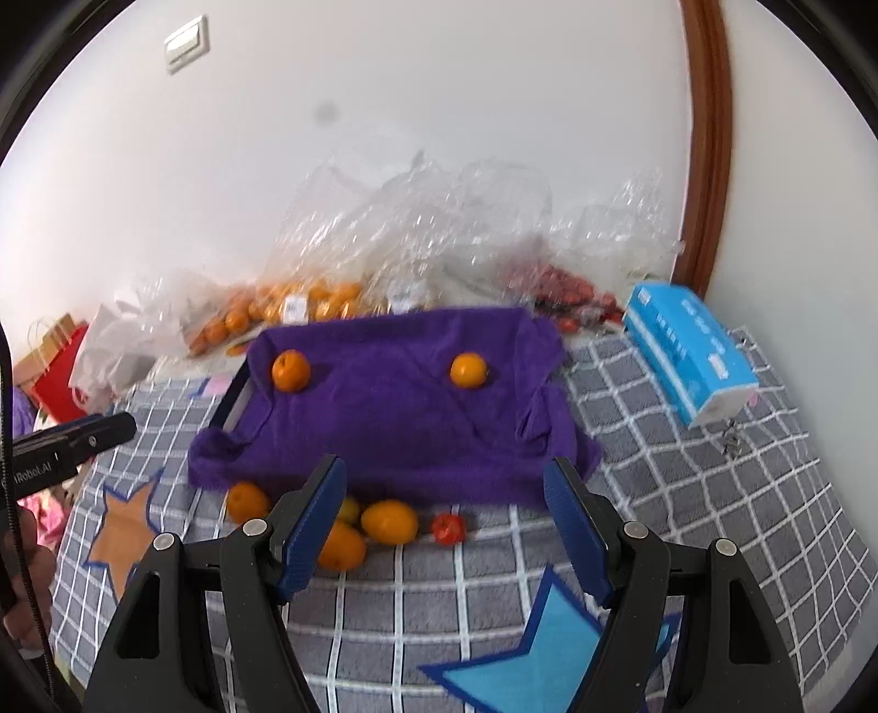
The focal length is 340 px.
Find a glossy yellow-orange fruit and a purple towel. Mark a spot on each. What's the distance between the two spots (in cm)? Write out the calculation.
Glossy yellow-orange fruit: pixel (467, 372), depth ≈ 30.7 cm
Purple towel: pixel (382, 405), depth ≈ 31.7 cm
Offset in the image plane ≈ 8.5 cm
Depth offset = 31.7 − 30.7 = 1.0 cm
Straight-line distance = √(offset in the image plane² + depth offset²) = √(8.5² + 1.0²) = 8.6 cm
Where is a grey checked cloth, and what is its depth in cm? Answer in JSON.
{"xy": [422, 603], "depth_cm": 18.7}
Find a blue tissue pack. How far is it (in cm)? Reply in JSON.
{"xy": [705, 377], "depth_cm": 22.5}
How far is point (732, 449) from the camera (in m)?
0.222
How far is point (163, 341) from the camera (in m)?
0.378
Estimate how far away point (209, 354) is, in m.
0.425
